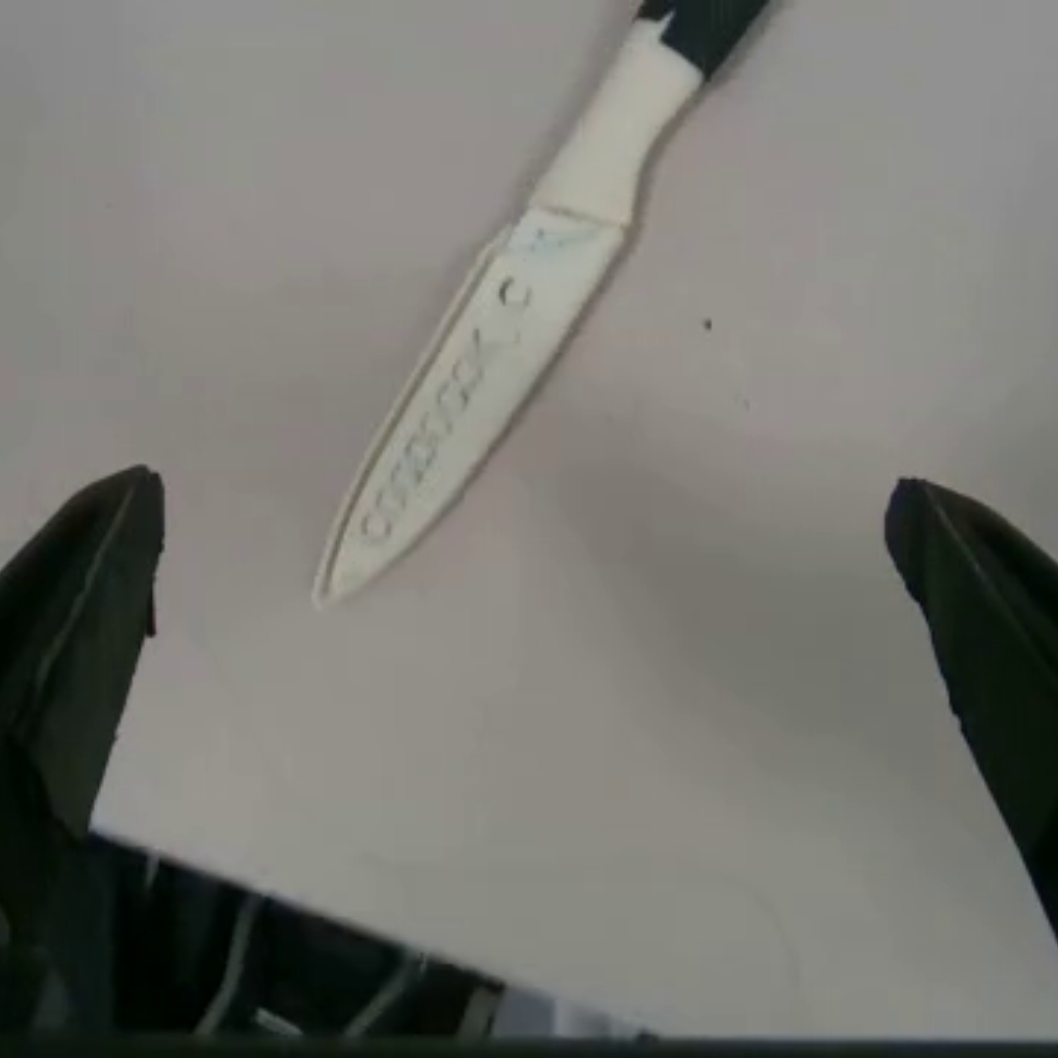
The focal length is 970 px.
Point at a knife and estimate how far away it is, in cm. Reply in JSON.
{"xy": [495, 371], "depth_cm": 24.5}
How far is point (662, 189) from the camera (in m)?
0.243
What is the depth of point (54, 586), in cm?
9.8
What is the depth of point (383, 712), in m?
0.254
